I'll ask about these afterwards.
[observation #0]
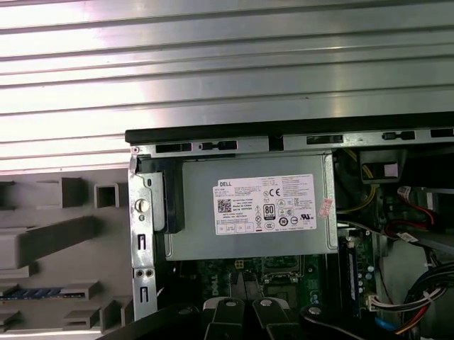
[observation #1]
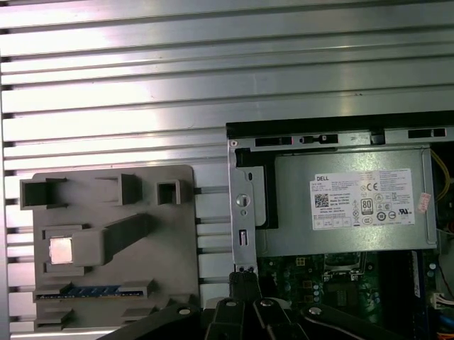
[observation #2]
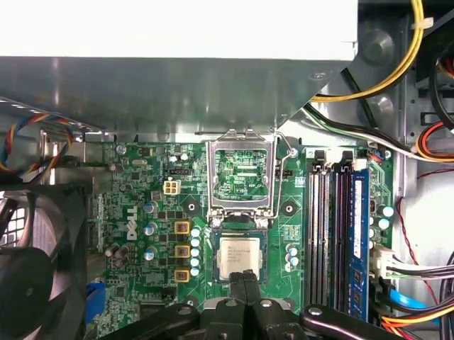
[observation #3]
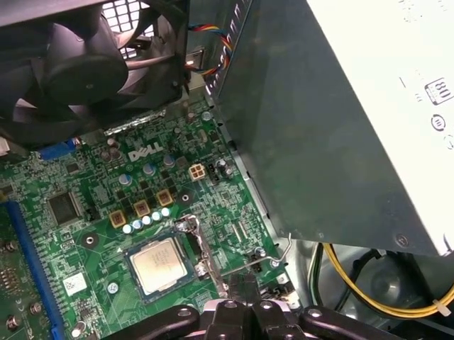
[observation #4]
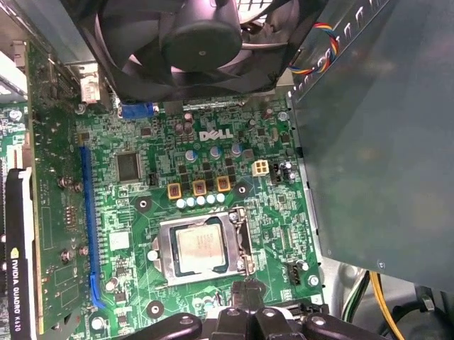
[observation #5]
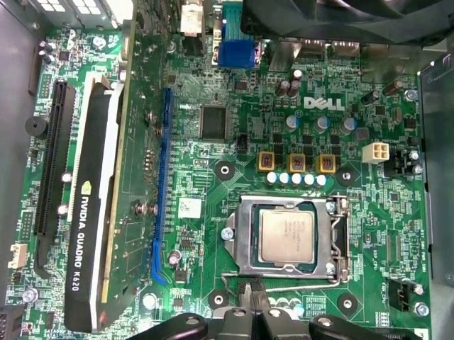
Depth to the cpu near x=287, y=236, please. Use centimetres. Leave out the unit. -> 16.2
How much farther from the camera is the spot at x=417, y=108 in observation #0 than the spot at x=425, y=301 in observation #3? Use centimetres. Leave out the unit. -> 12.3
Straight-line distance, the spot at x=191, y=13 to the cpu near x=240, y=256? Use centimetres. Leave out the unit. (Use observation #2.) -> 17.3
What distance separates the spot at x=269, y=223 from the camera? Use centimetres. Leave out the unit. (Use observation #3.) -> 23.8
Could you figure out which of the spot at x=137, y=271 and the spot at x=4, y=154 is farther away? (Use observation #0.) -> spot at x=4, y=154
